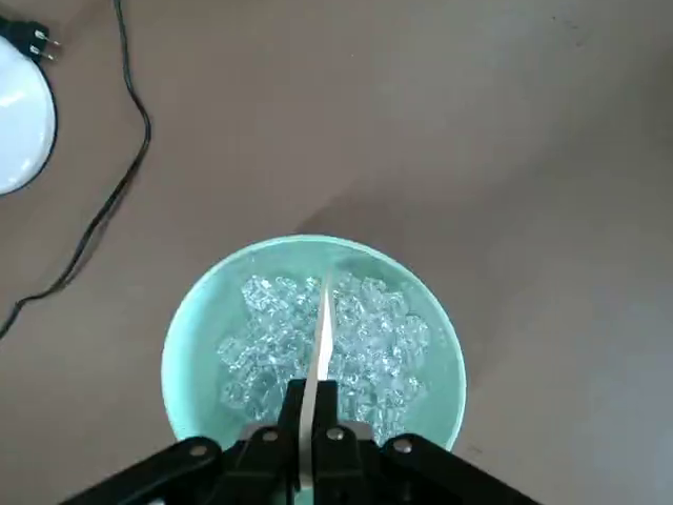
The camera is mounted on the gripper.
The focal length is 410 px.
Question: Kindly provide the distance between the spot at pixel x=429, y=287 and the large mint-green bowl seen at x=209, y=290. Roughly is fine. Spell it out.
Answer: one hundred eighty-one millimetres

Question: How do the large mint-green bowl seen at x=209, y=290 and the spoon seen at x=323, y=337 compare, which is closer to the camera?
Answer: the spoon

Question: Looking at this photo, what's the depth of the spot at pixel x=148, y=172? Roughly is fine. Spell it out.
Answer: three hundred fifty-two millimetres

Question: The spot at pixel x=327, y=29 from the spoon seen at x=323, y=337, distance? Roughly is fine. Spell it out.
Answer: two hundred sixty-six millimetres

Question: What's the camera's distance to the spot at pixel x=211, y=234? Roughly is fine. Spell it out.
Answer: three hundred fifty-six millimetres

Question: please estimate depth for the spot at pixel x=381, y=77
Roughly is fine. Spell it out.
Answer: three hundred twenty-eight millimetres

Question: Using depth, how far is the spot at pixel x=108, y=445 from the spot at pixel x=211, y=234? Roughly is fine. Spell it out.
Answer: two hundred thirty-two millimetres

Question: What distance separates the spot at pixel x=108, y=445 from the camera? Roughly is fine. Spell it out.
Answer: three hundred eighty-nine millimetres

